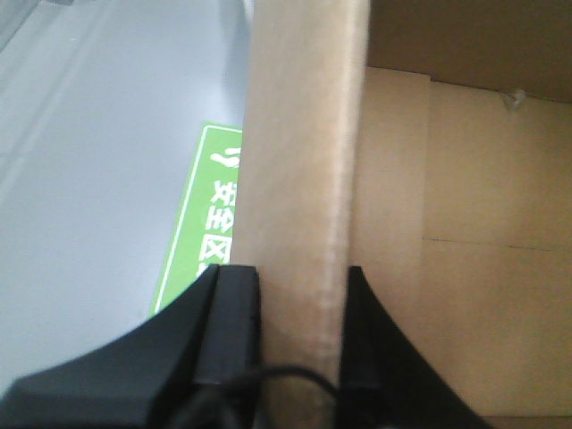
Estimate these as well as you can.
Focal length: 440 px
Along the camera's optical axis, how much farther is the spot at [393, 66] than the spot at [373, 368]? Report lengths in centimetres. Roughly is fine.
27 cm.
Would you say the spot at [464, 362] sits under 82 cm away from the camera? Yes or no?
Yes.
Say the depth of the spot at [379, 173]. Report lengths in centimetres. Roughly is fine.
35 cm.
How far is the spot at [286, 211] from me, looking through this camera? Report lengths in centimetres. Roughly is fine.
10 cm.
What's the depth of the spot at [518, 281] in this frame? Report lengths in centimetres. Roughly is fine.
36 cm.
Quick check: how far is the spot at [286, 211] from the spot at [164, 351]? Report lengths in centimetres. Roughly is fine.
4 cm.
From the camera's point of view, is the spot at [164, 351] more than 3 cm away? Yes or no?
Yes.
